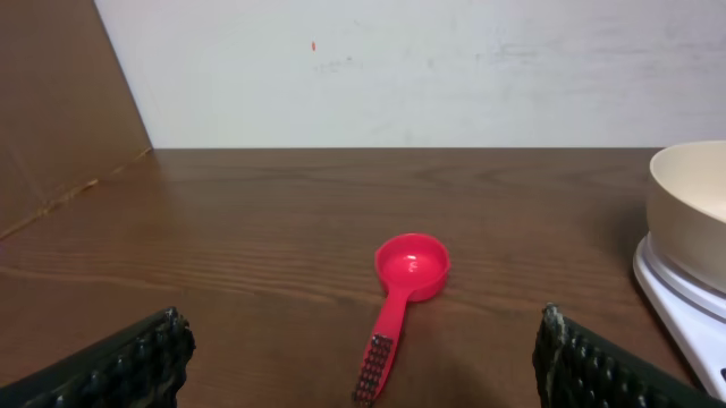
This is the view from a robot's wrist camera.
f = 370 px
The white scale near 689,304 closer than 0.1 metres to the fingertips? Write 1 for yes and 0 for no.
0
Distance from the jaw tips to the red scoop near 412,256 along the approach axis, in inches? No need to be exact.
9 inches or so.
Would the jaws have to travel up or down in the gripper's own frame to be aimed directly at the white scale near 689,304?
The gripper should go down.
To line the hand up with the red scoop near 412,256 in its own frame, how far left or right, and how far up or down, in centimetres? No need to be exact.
It's 4 centimetres right and 13 centimetres down in the gripper's frame.
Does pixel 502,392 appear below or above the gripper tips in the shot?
In the shot, pixel 502,392 is below the gripper tips.
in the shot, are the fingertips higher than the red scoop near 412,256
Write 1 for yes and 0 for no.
0.
